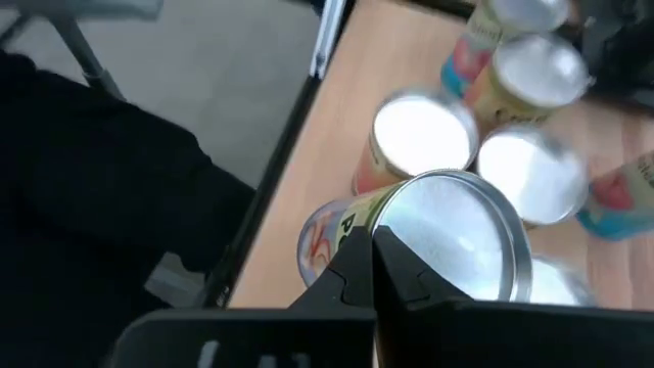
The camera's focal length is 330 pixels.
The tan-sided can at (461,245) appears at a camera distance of 12 cm.
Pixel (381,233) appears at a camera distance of 10 cm.
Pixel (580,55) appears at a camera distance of 39 cm.
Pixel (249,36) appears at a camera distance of 131 cm.
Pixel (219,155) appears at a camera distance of 110 cm.
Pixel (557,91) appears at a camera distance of 21 cm.
